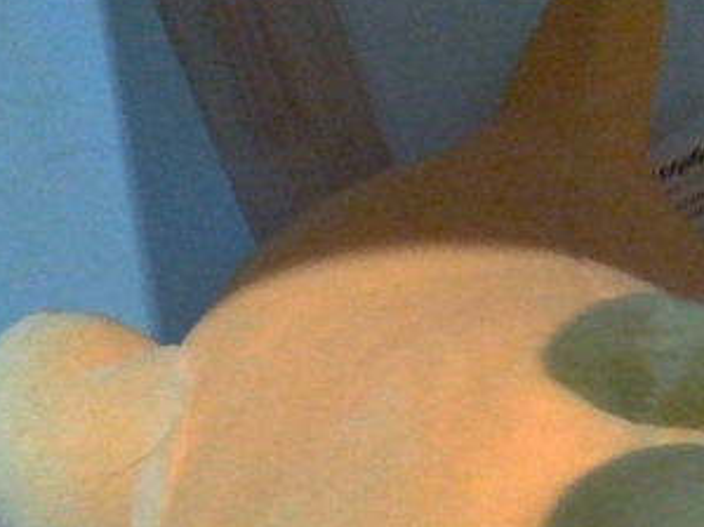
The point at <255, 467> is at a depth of 10.1 cm.
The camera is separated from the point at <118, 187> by 41.9 cm.
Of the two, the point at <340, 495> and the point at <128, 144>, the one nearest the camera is the point at <340, 495>.
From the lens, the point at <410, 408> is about 9.0 cm away.
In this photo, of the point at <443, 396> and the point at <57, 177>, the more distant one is the point at <57, 177>.
